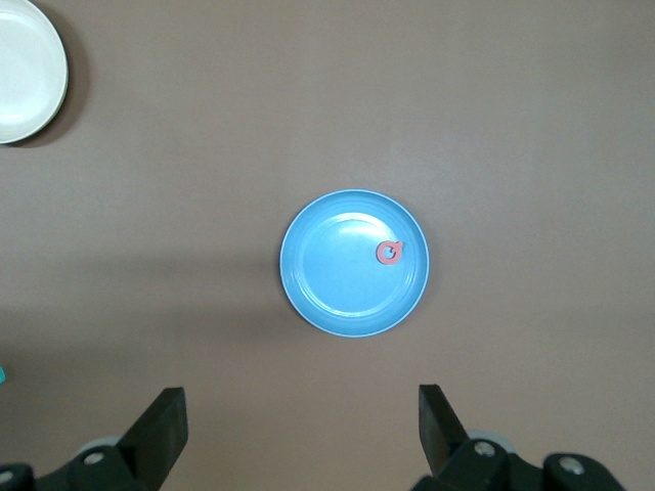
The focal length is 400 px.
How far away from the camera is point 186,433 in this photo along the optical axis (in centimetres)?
14.7

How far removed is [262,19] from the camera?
1.729 feet

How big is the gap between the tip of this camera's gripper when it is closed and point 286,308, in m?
0.394

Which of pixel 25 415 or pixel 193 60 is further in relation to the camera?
pixel 25 415

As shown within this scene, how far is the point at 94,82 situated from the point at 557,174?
25.36 inches

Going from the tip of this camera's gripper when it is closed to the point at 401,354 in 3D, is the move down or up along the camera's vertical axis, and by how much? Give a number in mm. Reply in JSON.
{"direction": "down", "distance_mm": 91}

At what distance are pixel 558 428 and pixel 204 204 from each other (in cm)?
59.3

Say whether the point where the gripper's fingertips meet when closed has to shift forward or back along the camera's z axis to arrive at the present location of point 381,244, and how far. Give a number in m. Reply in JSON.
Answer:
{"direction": "forward", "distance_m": 0.374}

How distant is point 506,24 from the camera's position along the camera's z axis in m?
0.523

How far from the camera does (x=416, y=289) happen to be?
20.91 inches

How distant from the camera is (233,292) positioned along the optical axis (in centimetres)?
55.4

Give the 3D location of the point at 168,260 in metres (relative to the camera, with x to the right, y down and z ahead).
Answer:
(-0.226, 0.018, 0.552)

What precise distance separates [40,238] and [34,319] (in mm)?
117

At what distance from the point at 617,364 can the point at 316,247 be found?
45.5cm

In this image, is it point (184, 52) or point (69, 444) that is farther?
point (69, 444)

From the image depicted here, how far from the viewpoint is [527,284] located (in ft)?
1.793

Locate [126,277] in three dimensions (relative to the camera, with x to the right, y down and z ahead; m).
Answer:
(-0.286, 0.043, 0.555)

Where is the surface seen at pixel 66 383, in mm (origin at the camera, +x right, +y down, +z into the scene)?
(-382, 197, 567)

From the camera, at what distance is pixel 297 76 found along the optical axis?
532 mm

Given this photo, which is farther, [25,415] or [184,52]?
[25,415]

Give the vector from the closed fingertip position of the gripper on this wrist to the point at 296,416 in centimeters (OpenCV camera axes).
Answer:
(-3.7, 18.4, 40.1)

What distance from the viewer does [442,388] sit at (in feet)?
1.834

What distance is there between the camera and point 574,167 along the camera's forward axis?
0.534 m

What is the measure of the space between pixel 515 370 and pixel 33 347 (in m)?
0.689

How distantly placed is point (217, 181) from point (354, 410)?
376 millimetres
